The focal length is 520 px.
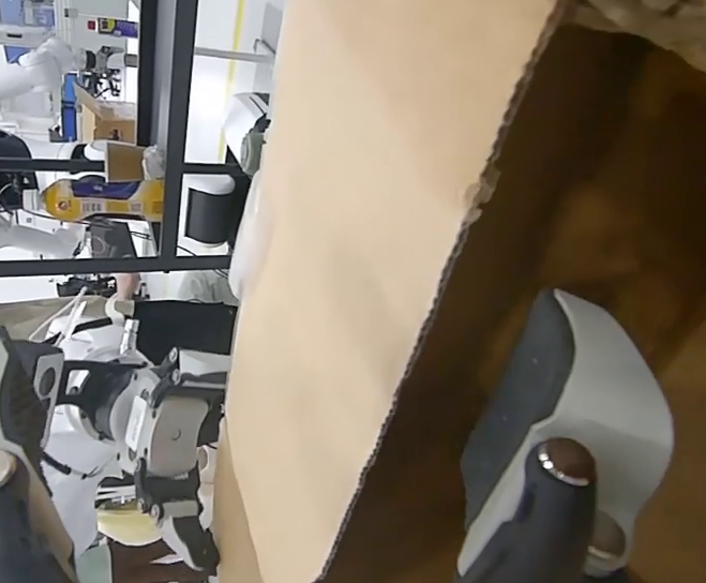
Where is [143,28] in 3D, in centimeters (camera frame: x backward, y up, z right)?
(-78.7, 42.7, -34.1)

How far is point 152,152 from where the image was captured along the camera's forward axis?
0.755 m

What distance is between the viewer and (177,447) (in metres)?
0.340

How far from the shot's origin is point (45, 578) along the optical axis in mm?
63

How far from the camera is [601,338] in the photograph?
0.088m

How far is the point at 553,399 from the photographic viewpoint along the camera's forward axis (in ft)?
0.270

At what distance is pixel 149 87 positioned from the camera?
83.4 centimetres

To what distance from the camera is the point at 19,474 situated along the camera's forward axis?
7.3cm

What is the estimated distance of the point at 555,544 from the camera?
68mm

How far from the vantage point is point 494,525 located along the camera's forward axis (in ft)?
0.249
